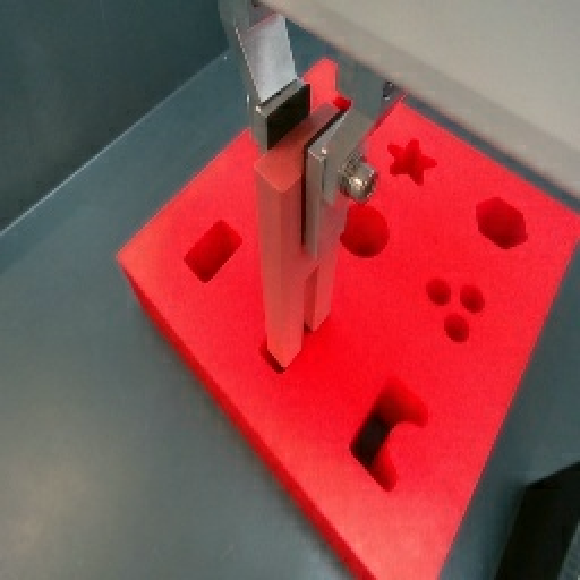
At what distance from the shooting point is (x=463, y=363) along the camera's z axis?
19.8 cm

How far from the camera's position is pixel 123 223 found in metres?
0.31

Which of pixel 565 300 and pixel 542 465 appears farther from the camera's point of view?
pixel 565 300

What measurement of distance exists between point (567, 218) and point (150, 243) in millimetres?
284

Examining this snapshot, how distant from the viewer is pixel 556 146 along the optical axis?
0.194ft

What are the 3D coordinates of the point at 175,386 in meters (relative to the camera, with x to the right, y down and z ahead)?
(-0.076, 0.051, 0.248)

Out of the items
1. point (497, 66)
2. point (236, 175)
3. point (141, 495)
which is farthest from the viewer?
point (236, 175)

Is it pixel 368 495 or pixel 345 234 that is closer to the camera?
pixel 368 495

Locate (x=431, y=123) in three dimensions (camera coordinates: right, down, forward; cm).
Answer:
(11.9, -10.0, 28.2)

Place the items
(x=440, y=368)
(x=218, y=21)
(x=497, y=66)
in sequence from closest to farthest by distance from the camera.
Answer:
(x=497, y=66) → (x=440, y=368) → (x=218, y=21)

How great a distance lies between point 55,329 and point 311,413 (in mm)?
207

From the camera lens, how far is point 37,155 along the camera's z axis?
0.31 m

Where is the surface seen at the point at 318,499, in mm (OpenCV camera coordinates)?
(17, 77, 171)

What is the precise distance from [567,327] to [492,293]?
95 mm

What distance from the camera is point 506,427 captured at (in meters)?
0.23

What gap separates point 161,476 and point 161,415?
3.0cm

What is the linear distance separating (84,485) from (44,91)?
0.801 ft

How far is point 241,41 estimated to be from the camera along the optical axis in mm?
114

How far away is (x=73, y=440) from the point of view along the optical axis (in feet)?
0.76

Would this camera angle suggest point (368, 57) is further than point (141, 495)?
No

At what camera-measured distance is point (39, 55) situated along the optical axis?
0.938ft

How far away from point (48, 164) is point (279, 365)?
0.26m

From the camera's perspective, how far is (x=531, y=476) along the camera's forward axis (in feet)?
0.72
